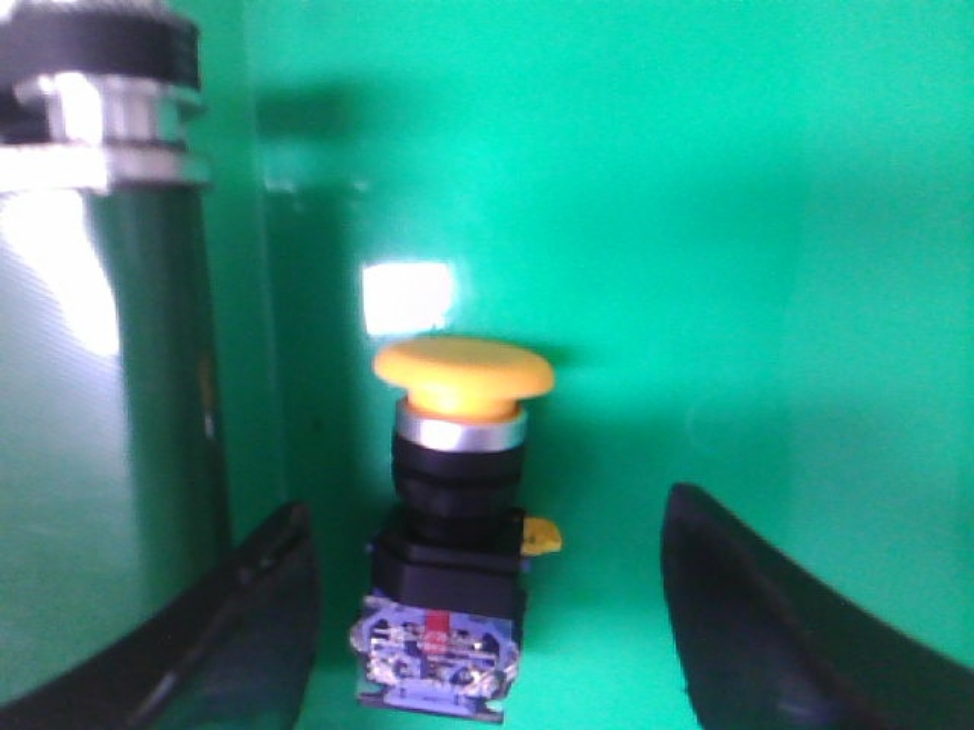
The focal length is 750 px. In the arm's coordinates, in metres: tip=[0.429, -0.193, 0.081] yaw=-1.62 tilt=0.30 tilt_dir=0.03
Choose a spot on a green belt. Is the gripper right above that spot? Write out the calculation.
Green belt: at (731, 228)
Where the gripper would land: (503, 491)
Error right in the picture ≈ 0.053 m
Error up in the picture ≈ 0.054 m
Picture right, in the arm's axes = (cos(yaw), sin(yaw)) = (cos(-1.62), sin(-1.62)) = (-0.049, -0.999)
Picture up, in the arm's axes = (-sin(yaw), cos(yaw)) = (0.999, -0.049)
Move = error right * picture right + error up * picture up = 0.053 * (-0.049, -0.999) + 0.054 * (0.999, -0.049) = (0.051, -0.056) m
New position = tip + move = (0.429, -0.193) + (0.051, -0.056) = (0.480, -0.249) m
Distance to move = sqrt(0.051^2 + (-0.056)^2) = 0.076 m
Lined up (within 0.02 m)? 0.076 >= 0.02, so no
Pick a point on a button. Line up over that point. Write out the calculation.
Button: at (458, 458)
Where the gripper would land: (503, 491)
Error right in the picture ≈ -0.009 m
Error up in the picture ≈ 0.008 m
Picture right, in the arm's axes = (cos(yaw), sin(yaw)) = (cos(-1.62), sin(-1.62)) = (-0.049, -0.999)
Picture up, in the arm's axes = (-sin(yaw), cos(yaw)) = (0.999, -0.049)
Move = error right * picture right + error up * picture up = -0.009 * (-0.049, -0.999) + 0.008 * (0.999, -0.049) = (0.008, 0.009) m
New position = tip + move = (0.429, -0.193) + (0.008, 0.009) = (0.437, -0.184) m
Distance to move = sqrt(0.008^2 + 0.009^2) = 0.012 m
Lined up already (within 0.02 m)? 0.012 < 0.02, so yes
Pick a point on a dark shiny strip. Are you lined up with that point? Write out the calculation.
Dark shiny strip: at (168, 388)
Where the gripper would land: (503, 491)
Error right in the picture ≈ -0.052 m
Error up in the picture ≈ 0.026 m
Picture right, in the arm's axes = (cos(yaw), sin(yaw)) = (cos(-1.62), sin(-1.62)) = (-0.049, -0.999)
Picture up, in the arm's axes = (-sin(yaw), cos(yaw)) = (0.999, -0.049)
Move = error right * picture right + error up * picture up = -0.052 * (-0.049, -0.999) + 0.026 * (0.999, -0.049) = (0.029, 0.051) m
New position = tip + move = (0.429, -0.193) + (0.029, 0.051) = (0.458, -0.142) m
Distance to move = sqrt(0.029^2 + 0.051^2) = 0.059 m
Lined up (within 0.02 m)? 0.059 >= 0.02, so no
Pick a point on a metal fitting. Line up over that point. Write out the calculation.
Metal fitting: at (92, 90)
Where the gripper would land: (503, 491)
Error right in the picture ≈ -0.058 m
Error up in the picture ≈ 0.070 m
Picture right, in the arm's axes = (cos(yaw), sin(yaw)) = (cos(-1.62), sin(-1.62)) = (-0.049, -0.999)
Picture up, in the arm's axes = (-sin(yaw), cos(yaw)) = (0.999, -0.049)
Move = error right * picture right + error up * picture up = -0.058 * (-0.049, -0.999) + 0.070 * (0.999, -0.049) = (0.073, 0.055) m
New position = tip + move = (0.429, -0.193) + (0.073, 0.055) = (0.502, -0.138) m
Distance to move = sqrt(0.073^2 + 0.055^2) = 0.091 m
Lined up already (within 0.02 m)? 0.091 >= 0.02, so no
